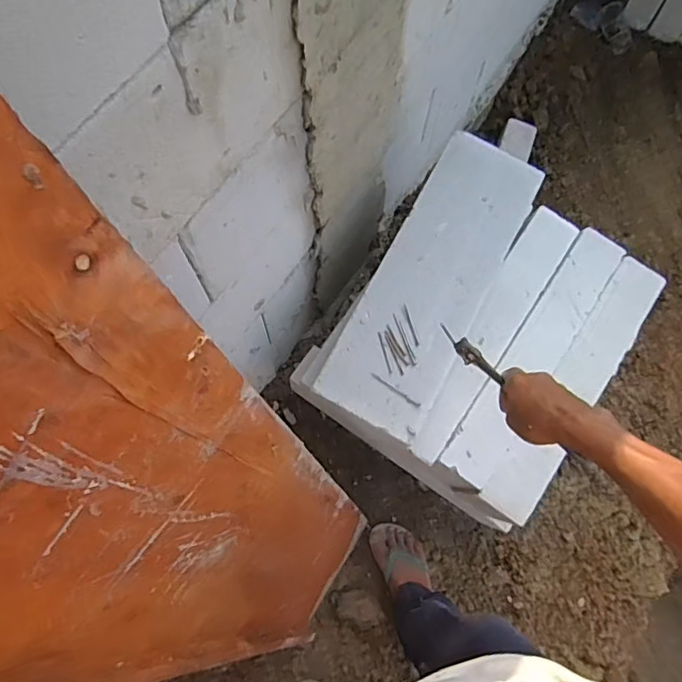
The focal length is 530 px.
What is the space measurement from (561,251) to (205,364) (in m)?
0.913

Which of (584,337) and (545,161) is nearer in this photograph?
(584,337)

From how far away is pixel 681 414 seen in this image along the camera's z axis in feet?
5.458

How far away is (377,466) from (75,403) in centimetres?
112.5

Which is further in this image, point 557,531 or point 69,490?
point 557,531

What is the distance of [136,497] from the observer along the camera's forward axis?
451mm

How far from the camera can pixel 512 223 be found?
1.074 m

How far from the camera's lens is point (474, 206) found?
1.025 m

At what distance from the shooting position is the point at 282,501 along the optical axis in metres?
0.785

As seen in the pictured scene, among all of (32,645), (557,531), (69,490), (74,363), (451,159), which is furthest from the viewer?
(557,531)

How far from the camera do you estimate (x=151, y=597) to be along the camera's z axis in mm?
547

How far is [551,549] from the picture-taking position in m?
1.405

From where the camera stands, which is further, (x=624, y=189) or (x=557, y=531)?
(x=624, y=189)

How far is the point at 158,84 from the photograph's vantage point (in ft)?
1.437

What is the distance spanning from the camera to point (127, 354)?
14.57 inches

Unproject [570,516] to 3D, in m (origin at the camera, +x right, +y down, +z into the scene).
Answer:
(0.630, 0.480, 1.445)

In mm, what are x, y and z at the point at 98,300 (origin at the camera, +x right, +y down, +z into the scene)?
(-151, -25, 328)

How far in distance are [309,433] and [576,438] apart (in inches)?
36.73

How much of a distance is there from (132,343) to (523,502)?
0.864 m

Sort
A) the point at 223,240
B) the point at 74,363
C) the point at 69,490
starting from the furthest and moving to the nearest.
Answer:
the point at 223,240 > the point at 69,490 > the point at 74,363

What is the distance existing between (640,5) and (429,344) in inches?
71.96

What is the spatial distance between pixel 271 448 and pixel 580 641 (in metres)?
1.323

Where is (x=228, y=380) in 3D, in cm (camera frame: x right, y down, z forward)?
(-10.7, 3.8, 50.3)
